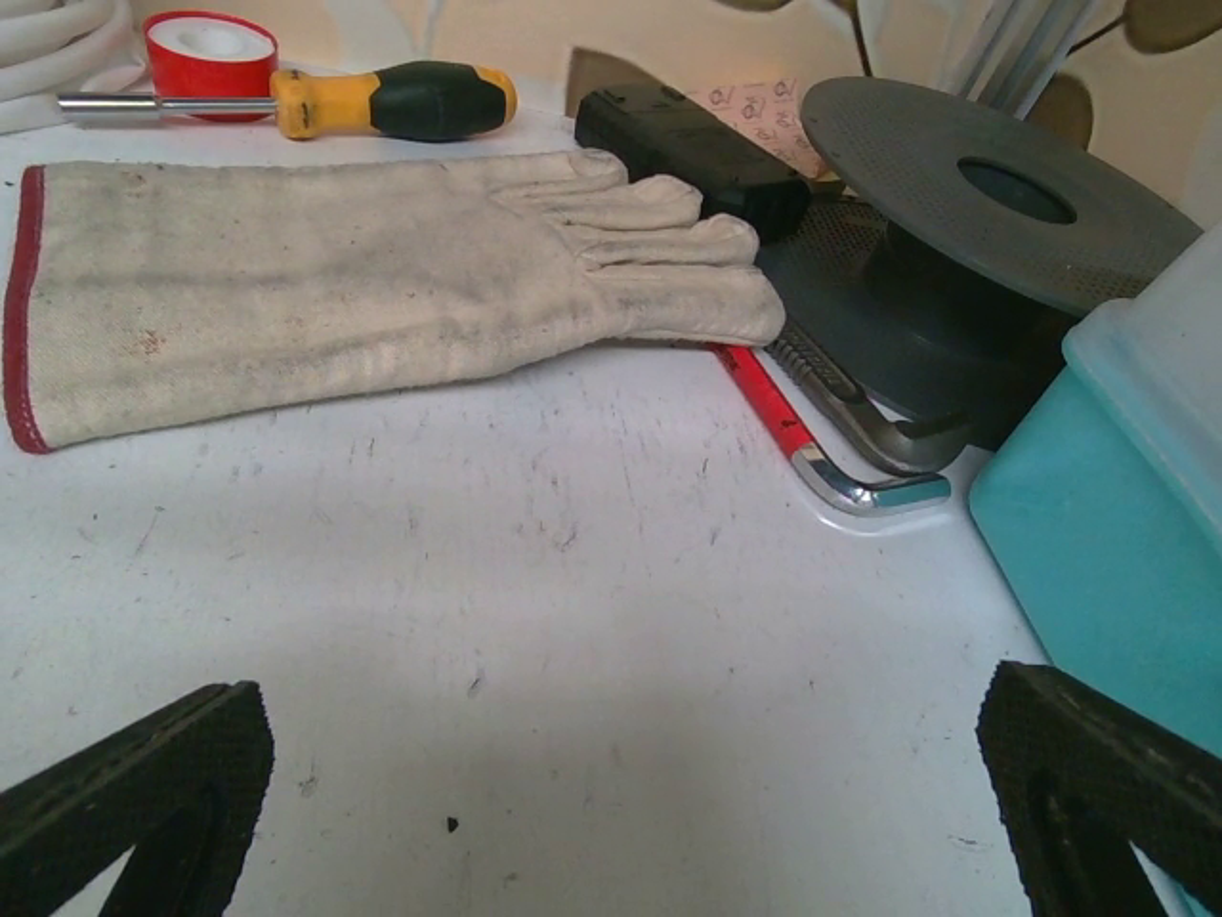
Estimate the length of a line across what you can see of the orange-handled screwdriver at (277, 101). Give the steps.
Physical size ≈ 18.2 cm
Opposite edges: (58, 101), (516, 101)
Apparent size = 516 − 58 = 458 px
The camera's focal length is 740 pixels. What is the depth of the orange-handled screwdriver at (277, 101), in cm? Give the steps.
Distance = focal length × physical size / apparent size = 740 × 18.2 / 458 = 29.4 cm
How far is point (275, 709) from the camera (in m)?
0.16
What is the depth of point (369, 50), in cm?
38.8
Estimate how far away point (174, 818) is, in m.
0.08
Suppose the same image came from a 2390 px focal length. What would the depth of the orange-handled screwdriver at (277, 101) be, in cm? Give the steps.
Distance = focal length × physical size / apparent size = 2390 × 18.2 / 458 = 95.0 cm
